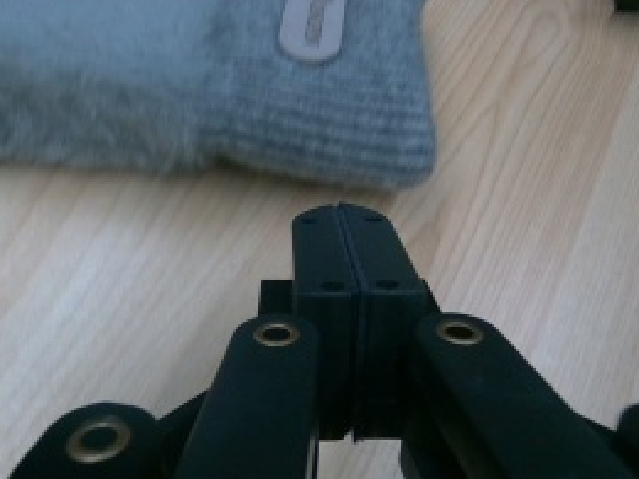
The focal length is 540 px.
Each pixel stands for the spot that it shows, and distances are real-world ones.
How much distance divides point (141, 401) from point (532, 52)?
6.88 inches

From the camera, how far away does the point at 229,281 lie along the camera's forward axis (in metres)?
0.14

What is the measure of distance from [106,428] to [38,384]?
0.08 m

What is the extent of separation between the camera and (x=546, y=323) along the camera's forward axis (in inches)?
5.87

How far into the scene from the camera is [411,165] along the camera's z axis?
14.9 cm

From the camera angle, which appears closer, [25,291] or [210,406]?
[210,406]

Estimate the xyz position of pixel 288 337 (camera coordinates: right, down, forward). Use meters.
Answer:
(-0.005, 0.014, 0.078)

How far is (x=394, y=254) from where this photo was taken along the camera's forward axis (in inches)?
3.84

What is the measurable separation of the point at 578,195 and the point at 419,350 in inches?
4.72

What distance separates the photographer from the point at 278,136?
14.4 cm

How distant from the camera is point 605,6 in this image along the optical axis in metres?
0.21

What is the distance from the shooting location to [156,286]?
14.2cm

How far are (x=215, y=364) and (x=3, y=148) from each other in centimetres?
8.8

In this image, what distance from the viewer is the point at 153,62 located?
0.14 m

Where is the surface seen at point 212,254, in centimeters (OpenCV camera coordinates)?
(-3.0, 0.4, 14.7)

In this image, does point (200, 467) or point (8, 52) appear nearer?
point (200, 467)

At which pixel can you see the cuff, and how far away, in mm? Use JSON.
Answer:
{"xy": [310, 15], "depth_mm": 156}

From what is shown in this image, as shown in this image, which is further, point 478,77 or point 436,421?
point 478,77
